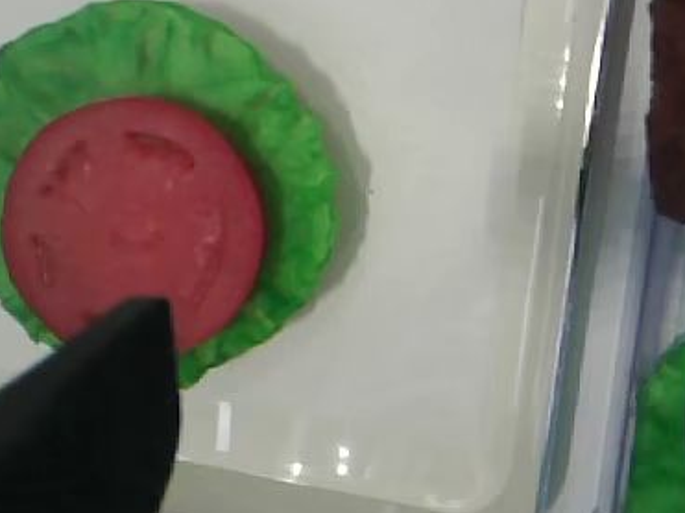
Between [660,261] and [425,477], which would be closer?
[660,261]

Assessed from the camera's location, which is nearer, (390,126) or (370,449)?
(390,126)

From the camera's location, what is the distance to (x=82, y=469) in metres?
0.098

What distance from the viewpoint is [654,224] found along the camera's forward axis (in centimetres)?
27.0

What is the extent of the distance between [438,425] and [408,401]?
0.041 ft

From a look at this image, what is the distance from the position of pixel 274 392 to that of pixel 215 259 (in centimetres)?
6.2

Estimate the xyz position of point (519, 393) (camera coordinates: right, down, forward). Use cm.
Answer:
(5.7, 4.4, 29.1)

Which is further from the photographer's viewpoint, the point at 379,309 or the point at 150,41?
the point at 379,309

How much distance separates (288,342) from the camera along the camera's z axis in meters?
0.305

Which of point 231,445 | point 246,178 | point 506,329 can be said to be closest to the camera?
point 246,178

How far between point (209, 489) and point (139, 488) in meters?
0.215

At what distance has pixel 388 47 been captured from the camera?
0.905 ft

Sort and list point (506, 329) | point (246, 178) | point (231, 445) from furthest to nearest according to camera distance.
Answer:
point (231, 445) → point (506, 329) → point (246, 178)

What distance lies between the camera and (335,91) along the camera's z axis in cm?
28.3

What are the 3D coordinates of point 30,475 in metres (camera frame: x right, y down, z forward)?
(-0.028, 0.019, 0.087)

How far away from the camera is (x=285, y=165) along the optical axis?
26.9 cm

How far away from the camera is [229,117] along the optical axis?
27.1 centimetres

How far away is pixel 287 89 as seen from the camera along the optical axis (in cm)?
26.3

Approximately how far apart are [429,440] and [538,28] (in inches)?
5.41

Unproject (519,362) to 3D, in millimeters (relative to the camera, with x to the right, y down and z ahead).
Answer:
(57, 34, 289)

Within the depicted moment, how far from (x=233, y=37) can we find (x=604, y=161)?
11.8 centimetres

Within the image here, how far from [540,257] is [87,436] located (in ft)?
0.661

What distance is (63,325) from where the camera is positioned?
0.287 metres
